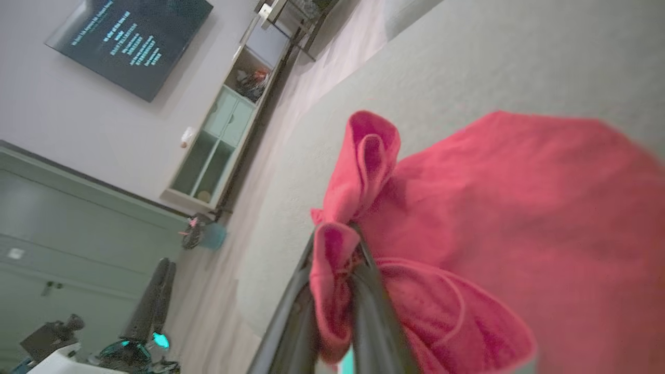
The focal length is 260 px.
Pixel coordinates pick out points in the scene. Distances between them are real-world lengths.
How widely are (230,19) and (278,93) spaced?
2.801ft

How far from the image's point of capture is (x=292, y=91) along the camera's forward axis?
7.486ft

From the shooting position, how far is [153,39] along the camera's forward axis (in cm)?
212.0

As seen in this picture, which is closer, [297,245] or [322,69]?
[297,245]

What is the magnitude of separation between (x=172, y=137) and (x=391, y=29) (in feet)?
7.469

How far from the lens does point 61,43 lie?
1.788 metres

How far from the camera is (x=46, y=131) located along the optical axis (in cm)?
177.7

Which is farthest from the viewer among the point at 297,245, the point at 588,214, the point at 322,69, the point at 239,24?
the point at 239,24

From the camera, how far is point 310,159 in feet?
1.458

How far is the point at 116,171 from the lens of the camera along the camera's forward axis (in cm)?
202.4

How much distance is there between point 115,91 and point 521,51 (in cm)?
271.9

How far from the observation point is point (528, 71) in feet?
0.635

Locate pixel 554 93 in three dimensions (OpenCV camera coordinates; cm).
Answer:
(15.3, -6.3, 17.2)

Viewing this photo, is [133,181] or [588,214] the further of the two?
[133,181]

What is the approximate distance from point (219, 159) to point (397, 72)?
243.9 cm

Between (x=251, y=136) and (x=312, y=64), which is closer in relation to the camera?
(x=312, y=64)

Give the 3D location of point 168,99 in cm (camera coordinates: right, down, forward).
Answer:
(-144.1, -75.6, 223.9)

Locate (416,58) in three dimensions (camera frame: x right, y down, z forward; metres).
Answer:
(0.106, -0.160, 0.322)

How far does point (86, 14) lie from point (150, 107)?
79.4 cm

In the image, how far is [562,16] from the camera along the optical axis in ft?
0.621

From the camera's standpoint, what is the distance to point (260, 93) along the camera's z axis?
251.8 cm

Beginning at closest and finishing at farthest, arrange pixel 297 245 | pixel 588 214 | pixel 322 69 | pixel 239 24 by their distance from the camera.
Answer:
1. pixel 588 214
2. pixel 297 245
3. pixel 322 69
4. pixel 239 24

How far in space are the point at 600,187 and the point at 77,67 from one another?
2.882 m
